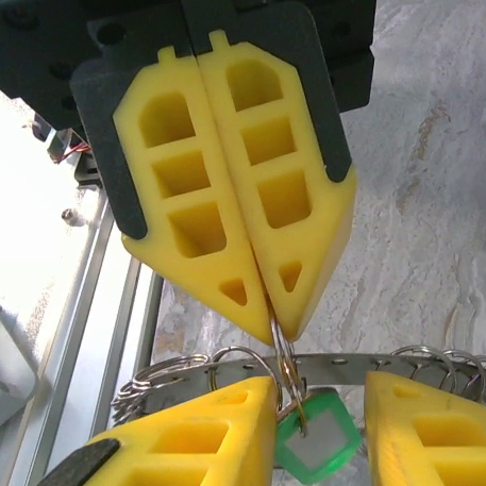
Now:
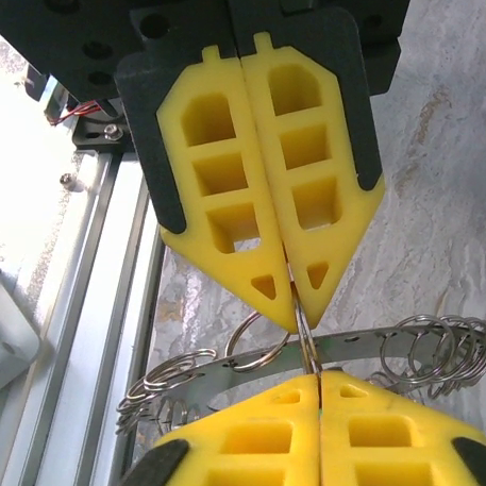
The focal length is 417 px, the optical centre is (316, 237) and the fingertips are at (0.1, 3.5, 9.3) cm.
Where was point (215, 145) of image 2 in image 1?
[174, 144]
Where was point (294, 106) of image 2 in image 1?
[255, 103]
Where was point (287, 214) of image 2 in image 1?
[253, 212]
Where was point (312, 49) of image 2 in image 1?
[268, 43]
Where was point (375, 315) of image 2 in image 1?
[381, 337]
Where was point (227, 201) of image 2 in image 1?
[188, 202]
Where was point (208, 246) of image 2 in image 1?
[172, 250]
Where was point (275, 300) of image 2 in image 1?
[247, 306]
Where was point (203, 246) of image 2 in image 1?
[166, 251]
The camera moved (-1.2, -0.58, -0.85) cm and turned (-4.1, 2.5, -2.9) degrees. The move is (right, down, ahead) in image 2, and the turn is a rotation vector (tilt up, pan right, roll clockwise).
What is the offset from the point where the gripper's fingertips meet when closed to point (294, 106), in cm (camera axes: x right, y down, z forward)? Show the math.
Same point in image 1: (255, 103)
Lens distortion: small
With the camera's turn undone = (255, 103) rotated by (4.1, -2.5, 2.9) degrees = (242, 65)
Disparity in x = 242 - 294 = -52 px
Pixels from centre = 242 - 316 = -74 px
Depth = (focal length * move right - pixels from centre * move ahead) / disparity = (417 * (-1.2) - (-74) * (-0.85)) / (-52) = (-500.4 - 62.9) / (-52) = -563.3 / (-52) = 10.8 cm
Right of the camera = (x - centre x) * depth / focal length = (294 - 316) * 10.8 / 417 = -0.6 cm
Down from the camera = (y - centre y) * depth / focal length = (106 - 237) * 10.8 / 417 = -3.4 cm
From the fingertips = (right, down, depth) - fingertips = (-0.6, -3.4, 10.8) - (0.1, 3.5, 9.3) = (-0.7, -6.9, 1.5) cm
Between the fingers? no
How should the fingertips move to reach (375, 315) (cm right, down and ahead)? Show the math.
Same point in image 1: (381, 337)
Lens distortion: small
With the camera's turn undone = (381, 337) rotated by (4.1, -2.5, 2.9) degrees = (357, 308)
Disparity in x = 357 - 375 = -18 px
Pixels from centre = 357 - 316 = 41 px
Depth = (focal length * move right - pixels from centre * move ahead) / disparity = (417 * (-1.2) - 41 * (-0.85)) / (-18) = (-500.4 - (-34.85)) / (-18) = -465.55 / (-18) = 25.9 cm
Right of the camera = (x - centre x) * depth / focal length = (375 - 316) * 25.9 / 417 = 3.7 cm
Down from the camera = (y - centre y) * depth / focal length = (315 - 237) * 25.9 / 417 = 4.8 cm
From the fingertips = (right, down, depth) - fingertips = (3.7, 4.8, 25.9) - (0.1, 3.5, 9.3) = (3.6, 1.3, 16.6) cm
Between the fingers? no
